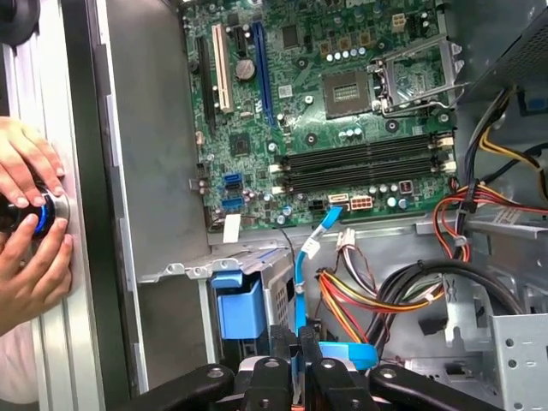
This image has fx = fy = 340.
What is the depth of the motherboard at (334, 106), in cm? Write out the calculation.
Real size ≈ 22.1 cm
Edge pixels: (194, 117), (421, 100)
Size in pixels = √((421 - 194)² + (117 - 100)²) = 228 px
Depth = focal length × real size / size in pixels = 340 × 22.1 / 228 = 33.0 cm
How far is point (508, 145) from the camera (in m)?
0.294
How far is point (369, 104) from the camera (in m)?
0.311
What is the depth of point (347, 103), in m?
0.316
